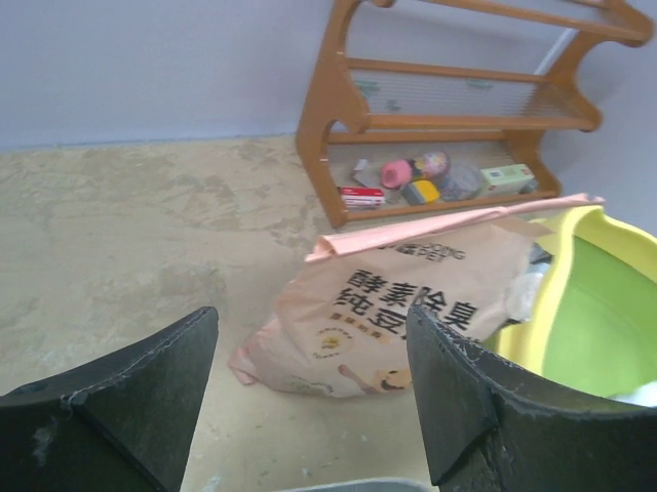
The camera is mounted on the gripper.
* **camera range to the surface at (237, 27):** 51.4 cm
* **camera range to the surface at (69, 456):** 6.4 cm
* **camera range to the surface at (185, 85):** 54.8 cm
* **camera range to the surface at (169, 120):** 58.3 cm
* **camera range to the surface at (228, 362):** 42.5 cm
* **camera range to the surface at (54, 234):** 45.1 cm
